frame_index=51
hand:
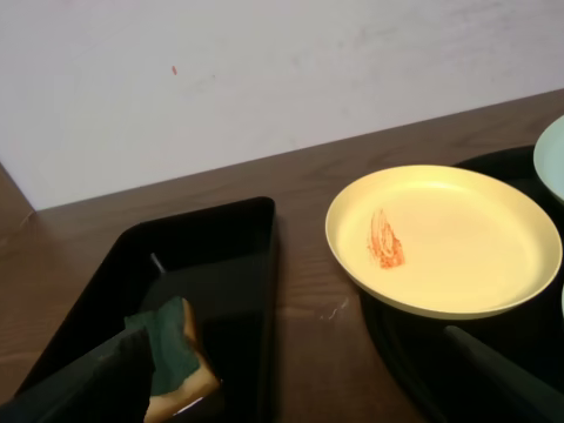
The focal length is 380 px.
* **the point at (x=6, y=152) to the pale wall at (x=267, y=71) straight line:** 0.47 m.
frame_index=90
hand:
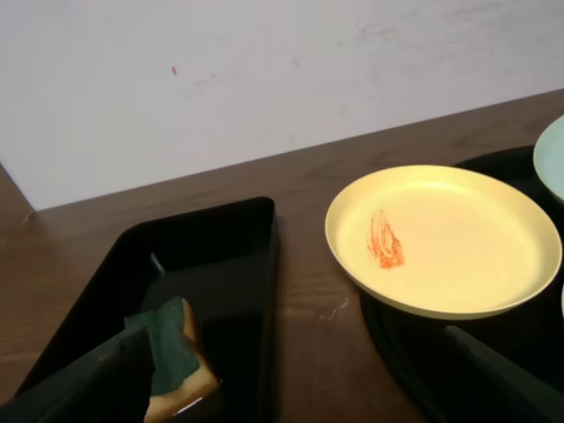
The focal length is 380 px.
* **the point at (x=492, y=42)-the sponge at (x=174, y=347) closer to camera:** The sponge at (x=174, y=347).
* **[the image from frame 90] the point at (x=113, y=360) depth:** 0.08 m.
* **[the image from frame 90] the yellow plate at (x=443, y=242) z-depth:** 0.33 m.
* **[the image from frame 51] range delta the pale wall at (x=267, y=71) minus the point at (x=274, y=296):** 0.22 m.
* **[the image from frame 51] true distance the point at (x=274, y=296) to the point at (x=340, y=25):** 0.39 m.
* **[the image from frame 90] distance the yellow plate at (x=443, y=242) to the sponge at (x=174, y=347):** 0.24 m.
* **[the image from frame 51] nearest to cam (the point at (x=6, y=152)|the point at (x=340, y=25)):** The point at (x=340, y=25).
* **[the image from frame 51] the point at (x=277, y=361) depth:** 0.30 m.
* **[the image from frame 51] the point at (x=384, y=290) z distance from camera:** 0.30 m.
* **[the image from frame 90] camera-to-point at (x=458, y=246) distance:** 0.32 m.
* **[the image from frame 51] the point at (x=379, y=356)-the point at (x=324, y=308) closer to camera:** The point at (x=379, y=356).
